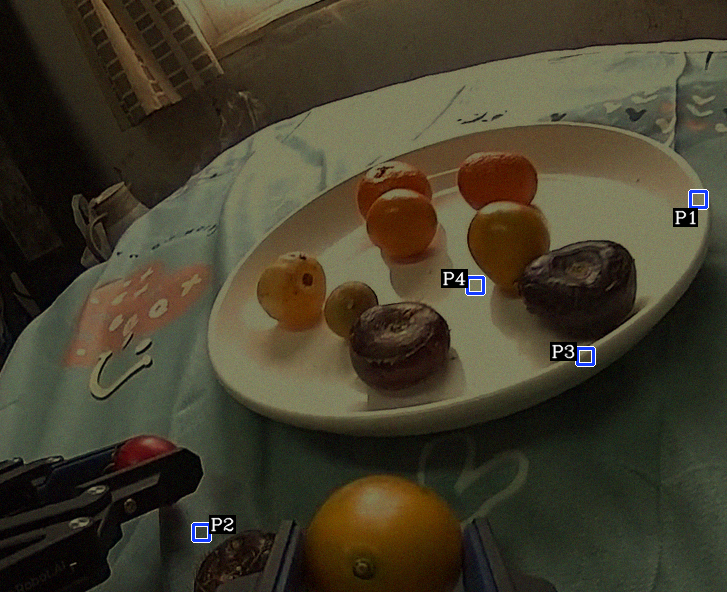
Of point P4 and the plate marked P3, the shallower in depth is the plate marked P3.
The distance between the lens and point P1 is 201 mm.
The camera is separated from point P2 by 205 mm.
